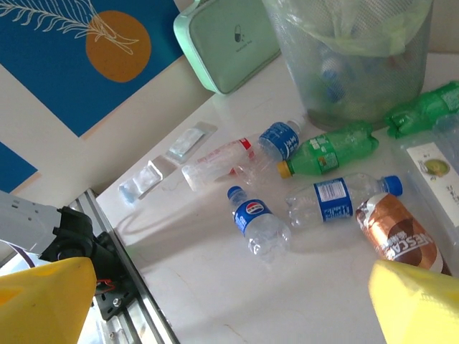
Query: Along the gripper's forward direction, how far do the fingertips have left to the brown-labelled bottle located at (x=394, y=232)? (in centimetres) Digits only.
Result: 18.4
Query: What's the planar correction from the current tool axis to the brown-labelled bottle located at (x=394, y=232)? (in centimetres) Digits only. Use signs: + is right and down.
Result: [18.5, 13.0]
